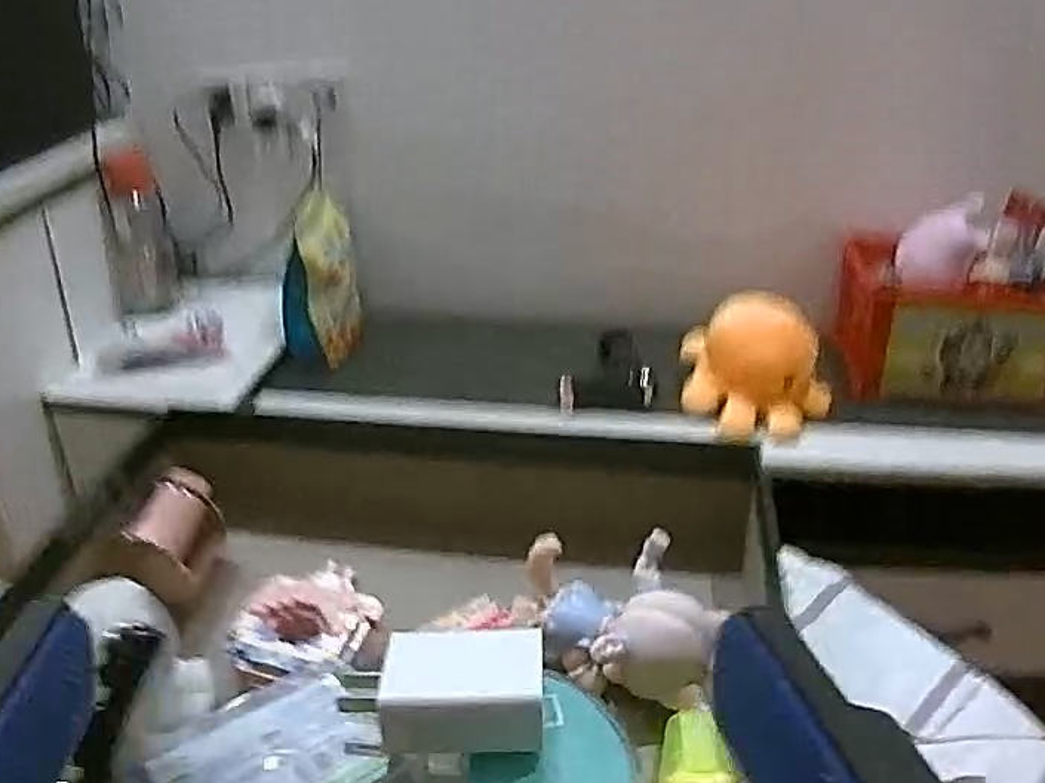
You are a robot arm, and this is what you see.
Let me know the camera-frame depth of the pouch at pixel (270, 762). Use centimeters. 26.6 centimeters
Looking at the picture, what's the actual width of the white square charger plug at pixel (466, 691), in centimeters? 4.9 centimeters
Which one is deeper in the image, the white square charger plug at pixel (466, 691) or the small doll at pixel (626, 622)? the small doll
